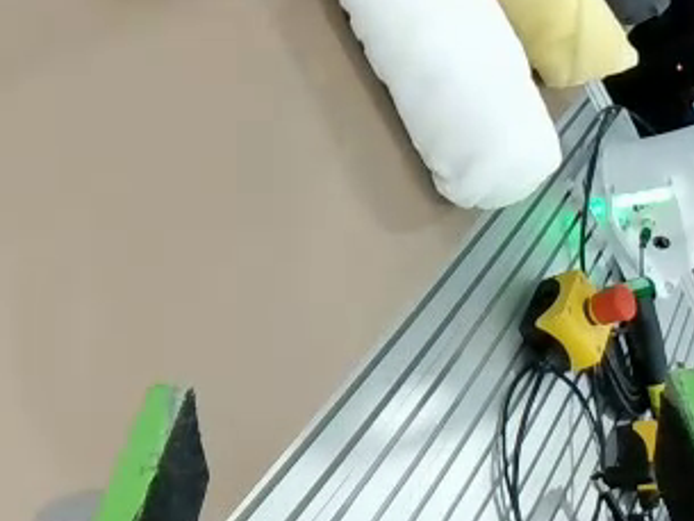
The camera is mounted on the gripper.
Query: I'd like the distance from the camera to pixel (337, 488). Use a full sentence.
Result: The z-distance from the camera to pixel (337, 488) is 0.601m.
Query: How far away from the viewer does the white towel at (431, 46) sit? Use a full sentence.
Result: The estimated depth of the white towel at (431, 46) from the camera is 0.470m.
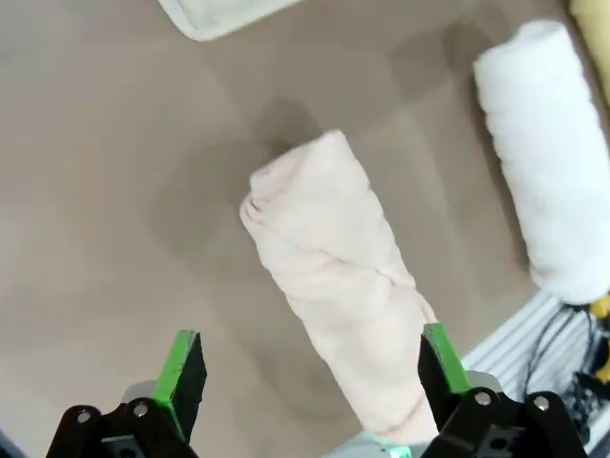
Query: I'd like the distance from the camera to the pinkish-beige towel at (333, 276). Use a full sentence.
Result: The z-distance from the camera to the pinkish-beige towel at (333, 276) is 0.195m.
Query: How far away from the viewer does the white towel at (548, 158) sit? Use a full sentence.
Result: The estimated depth of the white towel at (548, 158) from the camera is 0.231m.
